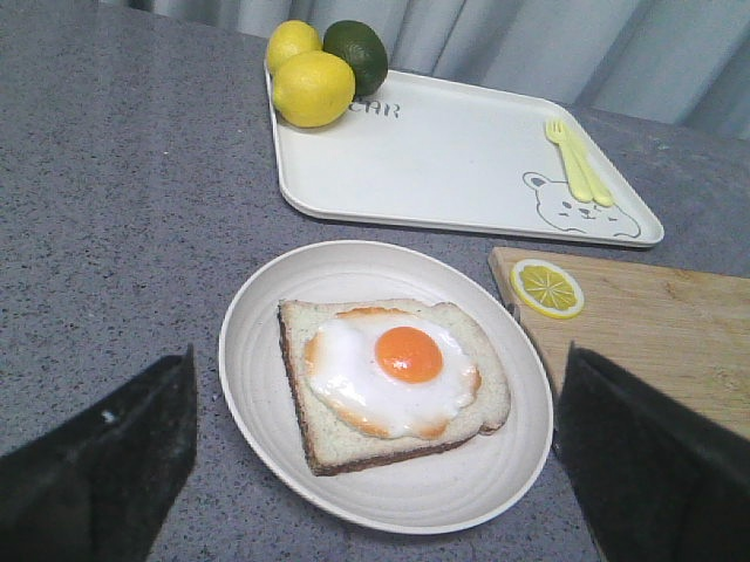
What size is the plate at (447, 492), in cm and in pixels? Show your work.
Actual size: about 19.3 cm
Edges: (229, 309), (542, 465)
Size in the image = sqrt((542 - 229)^2 + (465 - 309)^2) = 350 px
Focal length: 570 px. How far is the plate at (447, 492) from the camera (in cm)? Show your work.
Distance from the camera = focal length * actual size / size in the image = 570 * 19.3 / 350 = 31.4 cm
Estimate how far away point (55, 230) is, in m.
0.368
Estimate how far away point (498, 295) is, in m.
0.448
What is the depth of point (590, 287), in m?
0.471
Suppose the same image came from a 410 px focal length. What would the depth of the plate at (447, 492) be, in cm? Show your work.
Distance from the camera = focal length * actual size / size in the image = 410 * 19.3 / 350 = 22.6 cm
